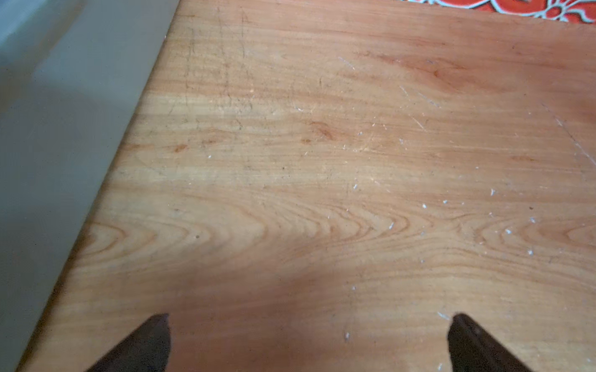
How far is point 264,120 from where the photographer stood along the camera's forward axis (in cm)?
23.5

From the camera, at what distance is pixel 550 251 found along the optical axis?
7.92 inches

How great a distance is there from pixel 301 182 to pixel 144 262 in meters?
0.11

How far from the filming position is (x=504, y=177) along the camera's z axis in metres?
0.23

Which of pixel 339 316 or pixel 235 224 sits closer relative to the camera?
pixel 339 316

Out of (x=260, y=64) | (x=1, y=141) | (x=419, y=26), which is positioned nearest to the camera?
(x=1, y=141)

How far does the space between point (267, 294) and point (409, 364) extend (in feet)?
0.28

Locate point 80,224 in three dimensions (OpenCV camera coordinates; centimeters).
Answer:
(-12.3, 2.0, 16.4)

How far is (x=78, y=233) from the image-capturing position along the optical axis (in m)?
0.17

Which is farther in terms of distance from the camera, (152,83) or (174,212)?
(152,83)

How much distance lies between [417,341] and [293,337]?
0.07 metres

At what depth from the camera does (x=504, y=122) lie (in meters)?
0.27

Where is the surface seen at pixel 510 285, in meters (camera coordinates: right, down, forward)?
(0.140, 0.061, 0.185)

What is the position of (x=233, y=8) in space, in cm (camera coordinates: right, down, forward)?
(-7.5, -19.7, 32.1)

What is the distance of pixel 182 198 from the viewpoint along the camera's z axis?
19.1 cm

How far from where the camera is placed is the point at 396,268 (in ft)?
0.60

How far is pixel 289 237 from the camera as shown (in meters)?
0.19

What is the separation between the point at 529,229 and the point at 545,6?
0.42 metres

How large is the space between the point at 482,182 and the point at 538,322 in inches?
3.84

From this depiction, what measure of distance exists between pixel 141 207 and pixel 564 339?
27.3cm

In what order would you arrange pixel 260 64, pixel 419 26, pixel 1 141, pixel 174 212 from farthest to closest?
pixel 419 26 > pixel 260 64 > pixel 174 212 > pixel 1 141

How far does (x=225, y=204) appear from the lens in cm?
19.3

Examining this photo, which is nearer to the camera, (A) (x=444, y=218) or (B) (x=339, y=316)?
(B) (x=339, y=316)
